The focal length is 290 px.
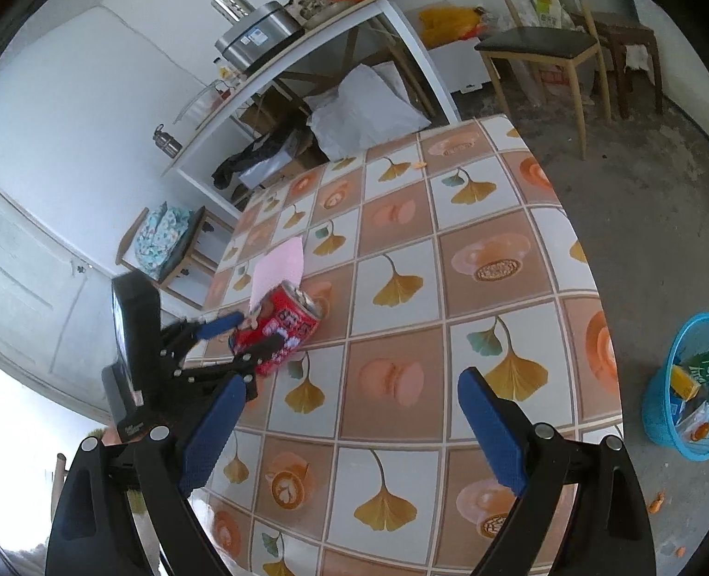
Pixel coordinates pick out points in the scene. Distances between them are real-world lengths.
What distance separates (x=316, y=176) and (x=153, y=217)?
4.343 ft

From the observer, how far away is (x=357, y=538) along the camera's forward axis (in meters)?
0.156

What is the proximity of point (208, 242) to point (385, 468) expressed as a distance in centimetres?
164.2

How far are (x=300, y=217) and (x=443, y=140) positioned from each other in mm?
261

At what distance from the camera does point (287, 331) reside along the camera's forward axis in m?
0.266

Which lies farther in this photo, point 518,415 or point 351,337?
point 351,337

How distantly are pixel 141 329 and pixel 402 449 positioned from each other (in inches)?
7.90

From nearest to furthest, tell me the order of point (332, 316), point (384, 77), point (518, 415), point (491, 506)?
point (518, 415) < point (491, 506) < point (332, 316) < point (384, 77)

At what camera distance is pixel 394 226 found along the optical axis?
0.318 metres

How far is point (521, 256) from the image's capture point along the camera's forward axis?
0.209 m

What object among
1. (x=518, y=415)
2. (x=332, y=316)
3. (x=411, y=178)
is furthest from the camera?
(x=411, y=178)

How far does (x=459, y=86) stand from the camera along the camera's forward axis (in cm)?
120.7

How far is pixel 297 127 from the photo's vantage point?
47.33 inches

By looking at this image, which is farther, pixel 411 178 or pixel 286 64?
pixel 286 64

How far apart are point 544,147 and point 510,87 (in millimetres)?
646

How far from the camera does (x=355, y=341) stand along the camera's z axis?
0.870ft

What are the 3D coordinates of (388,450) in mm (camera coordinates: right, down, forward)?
(26, 124, 190)

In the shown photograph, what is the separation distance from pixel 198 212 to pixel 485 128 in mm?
1466

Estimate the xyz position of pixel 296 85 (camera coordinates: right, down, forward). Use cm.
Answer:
(-42.0, -150.1, 167.5)

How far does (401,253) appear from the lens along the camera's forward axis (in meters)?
0.290

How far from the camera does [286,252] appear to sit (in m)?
0.367

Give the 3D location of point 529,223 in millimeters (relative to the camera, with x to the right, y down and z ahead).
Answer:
(159, -59, 218)
